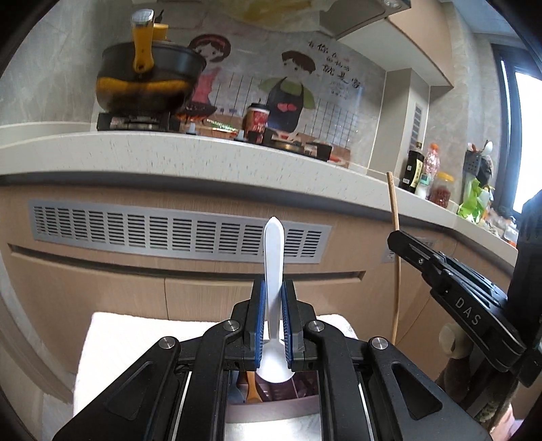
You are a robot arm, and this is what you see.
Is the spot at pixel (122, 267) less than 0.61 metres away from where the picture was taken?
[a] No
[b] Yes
b
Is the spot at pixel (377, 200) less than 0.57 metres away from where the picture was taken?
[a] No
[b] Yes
b
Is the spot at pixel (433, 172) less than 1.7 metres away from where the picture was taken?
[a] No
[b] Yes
b
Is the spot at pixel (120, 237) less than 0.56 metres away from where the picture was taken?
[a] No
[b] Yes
b
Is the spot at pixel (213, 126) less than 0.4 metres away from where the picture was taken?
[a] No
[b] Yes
a
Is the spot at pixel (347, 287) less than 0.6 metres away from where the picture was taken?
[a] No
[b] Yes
b
